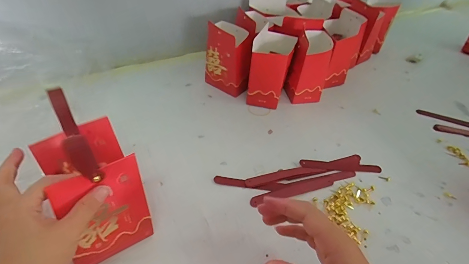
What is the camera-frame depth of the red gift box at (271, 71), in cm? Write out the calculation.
Edges: (277, 32), (254, 106)
Physical size across the line of sight ≈ 14.8 cm
Apparent size = √((277 - 254)² + (106 - 32)²) = 77 px
Focal length ≈ 270 px
Distance = focal length × physical size / apparent size = 270 × 14.8 / 77 = 51.9 cm
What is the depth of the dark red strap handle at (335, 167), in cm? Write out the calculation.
Edges: (299, 163), (381, 169)
Physical size across the line of sight ≈ 12.9 cm
Apparent size = √((381 - 299)² + (169 - 163)²) = 82 px
Distance = focal length × physical size / apparent size = 270 × 12.9 / 82 = 42.5 cm
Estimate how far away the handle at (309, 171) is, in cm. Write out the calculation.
Edges: (244, 182), (360, 157)
Physical size across the line of sight ≈ 18.4 cm
Apparent size = √((360 - 244)² + (182 - 157)²) = 119 px
Distance = focal length × physical size / apparent size = 270 × 18.4 / 119 = 41.7 cm
